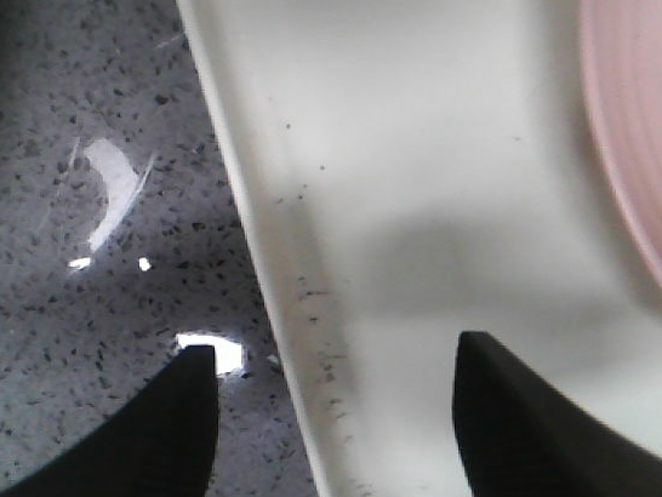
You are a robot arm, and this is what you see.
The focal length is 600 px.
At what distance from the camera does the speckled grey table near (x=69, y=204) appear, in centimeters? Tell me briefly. The estimated depth of the speckled grey table near (x=69, y=204) from the camera is 16.4cm.
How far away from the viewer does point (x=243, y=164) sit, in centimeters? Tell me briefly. The camera sees point (x=243, y=164) at a depth of 14.8cm.
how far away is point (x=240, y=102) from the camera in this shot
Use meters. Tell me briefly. Point (x=240, y=102) sits 0.149m from the camera.
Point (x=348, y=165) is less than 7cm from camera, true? no
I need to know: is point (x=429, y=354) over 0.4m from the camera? no
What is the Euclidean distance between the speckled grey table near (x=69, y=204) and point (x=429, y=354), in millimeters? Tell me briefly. The speckled grey table near (x=69, y=204) and point (x=429, y=354) are 105mm apart.
